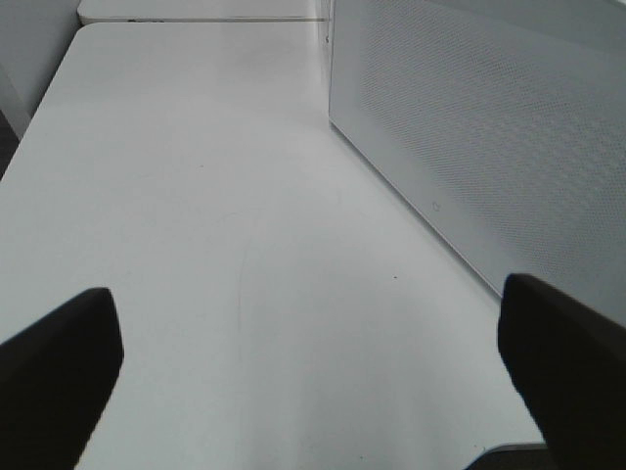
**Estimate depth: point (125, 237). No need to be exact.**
446 mm

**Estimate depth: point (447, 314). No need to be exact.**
395 mm

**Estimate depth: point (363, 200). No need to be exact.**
475 mm

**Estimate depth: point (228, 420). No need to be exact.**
342 mm

